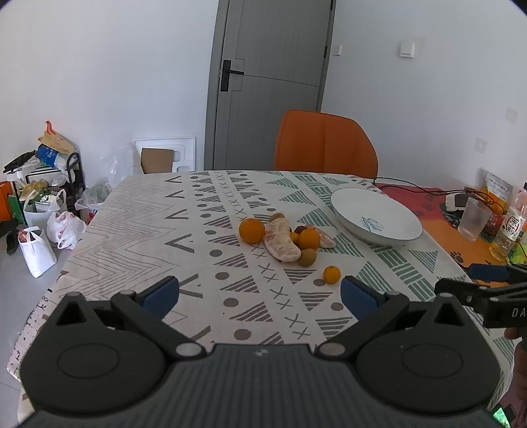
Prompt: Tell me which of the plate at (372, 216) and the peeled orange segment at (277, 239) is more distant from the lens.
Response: The plate.

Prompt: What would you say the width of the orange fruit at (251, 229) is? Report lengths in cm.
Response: 4 cm.

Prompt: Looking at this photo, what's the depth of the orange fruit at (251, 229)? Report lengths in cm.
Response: 37 cm.

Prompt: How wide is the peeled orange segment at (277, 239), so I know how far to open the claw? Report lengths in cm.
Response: 4 cm.

